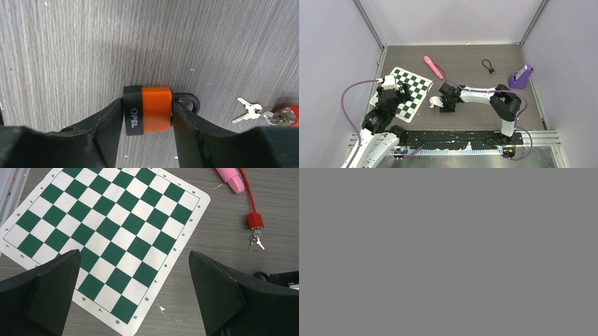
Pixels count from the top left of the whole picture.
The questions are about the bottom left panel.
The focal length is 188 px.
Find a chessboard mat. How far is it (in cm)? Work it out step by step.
Position in the image: (105, 223)
Edges: (41, 182), (171, 268)
Apparent size = √((171 − 41)² + (268 − 182)²) = 156 px
Actual size ≈ 33.1 cm
Depth = focal length × actual size / apparent size = 188 × 33.1 / 156 = 39.9 cm
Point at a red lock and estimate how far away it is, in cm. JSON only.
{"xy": [254, 220], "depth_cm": 37.6}
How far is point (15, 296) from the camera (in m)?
0.070
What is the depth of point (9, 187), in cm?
43.0
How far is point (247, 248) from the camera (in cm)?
38.5
